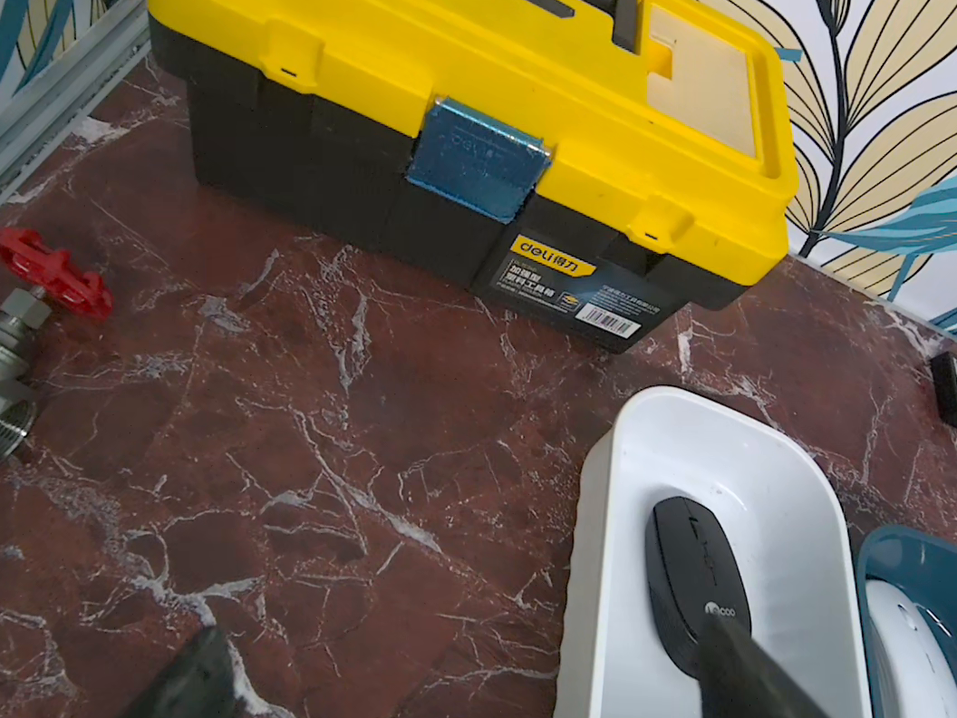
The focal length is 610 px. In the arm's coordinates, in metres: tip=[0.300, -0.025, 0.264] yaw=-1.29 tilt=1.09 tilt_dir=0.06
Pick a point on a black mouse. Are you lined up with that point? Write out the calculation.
Black mouse: pixel (694, 581)
Going straight down, the gripper lands at: (263, 702)
Error right in the image ≈ 0.238 m
Error up in the image ≈ 0.059 m
Image right, in the arm's axes = (cos(yaw), sin(yaw)) = (cos(-1.29), sin(-1.29)) = (0.277, -0.961)
Image up, in the arm's axes = (-sin(yaw), cos(yaw)) = (0.961, 0.277)
Move = error right · image right + error up · image up = 0.238 · (0.277, -0.961) + 0.059 · (0.961, 0.277) = (0.123, -0.212) m
Target = tip + move = (0.300, -0.025) + (0.123, -0.212) = (0.423, -0.237) m
Length of the move = √(0.123² + (-0.212)²) = 0.245 m
Lined up (within 0.02 m)? 0.245 ≥ 0.02, so no
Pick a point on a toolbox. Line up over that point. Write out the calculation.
Toolbox: pixel (459, 90)
Going straight down, the gripper lands at: (263, 702)
Error right in the image ≈ 0.032 m
Error up in the image ≈ 0.237 m
Image right, in the arm's axes = (cos(yaw), sin(yaw)) = (cos(-1.29), sin(-1.29)) = (0.277, -0.961)
Image up, in the arm's axes = (-sin(yaw), cos(yaw)) = (0.961, 0.277)
Move = error right · image right + error up · image up = 0.032 · (0.277, -0.961) + 0.237 · (0.961, 0.277) = (0.237, 0.035) m
Target = tip + move = (0.300, -0.025) + (0.237, 0.035) = (0.537, 0.010) m
Length of the move = √(0.237² + 0.035²) = 0.240 m
Lined up to begin with (within 0.02 m)? 0.240 ≥ 0.02, so no
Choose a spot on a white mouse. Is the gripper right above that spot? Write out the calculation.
White mouse: pixel (923, 705)
Going straight down, the gripper lands at: (263, 702)
Error right in the image ≈ 0.394 m
Error up in the image ≈ 0.000 m
Image right, in the arm's axes = (cos(yaw), sin(yaw)) = (cos(-1.29), sin(-1.29)) = (0.277, -0.961)
Image up, in the arm's axes = (-sin(yaw), cos(yaw)) = (0.961, 0.277)
Move = error right · image right + error up · image up = 0.394 · (0.277, -0.961) + 0.000 · (0.961, 0.277) = (0.109, -0.379) m
Target = tip + move = (0.300, -0.025) + (0.109, -0.379) = (0.409, -0.404) m
Length of the move = √(0.109² + (-0.379)²) = 0.394 m
Lined up (within 0.02 m)? 0.394 ≥ 0.02, so no
